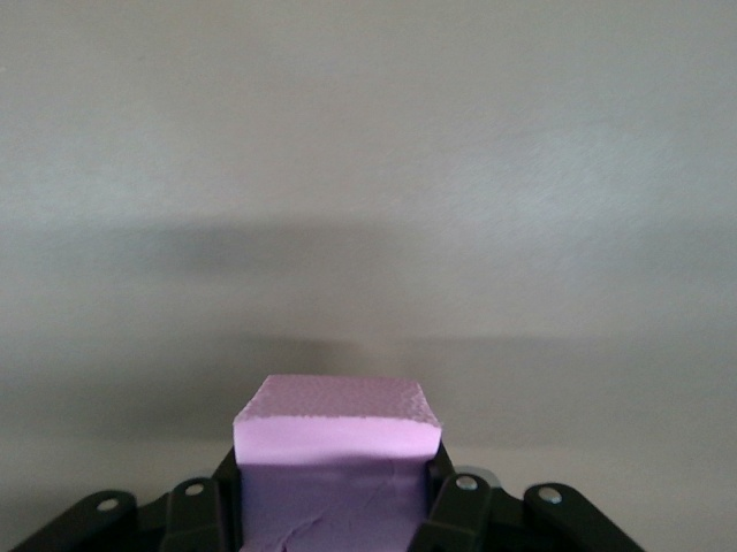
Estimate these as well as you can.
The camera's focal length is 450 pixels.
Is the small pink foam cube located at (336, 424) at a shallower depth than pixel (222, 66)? Yes.
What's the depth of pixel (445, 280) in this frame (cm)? Maybe 25.9 cm.
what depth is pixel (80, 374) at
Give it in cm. I'd estimate 27.8 cm.
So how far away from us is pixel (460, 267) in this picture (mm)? The depth is 258 mm.
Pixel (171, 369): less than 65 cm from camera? Yes.
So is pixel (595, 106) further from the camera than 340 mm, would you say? No.
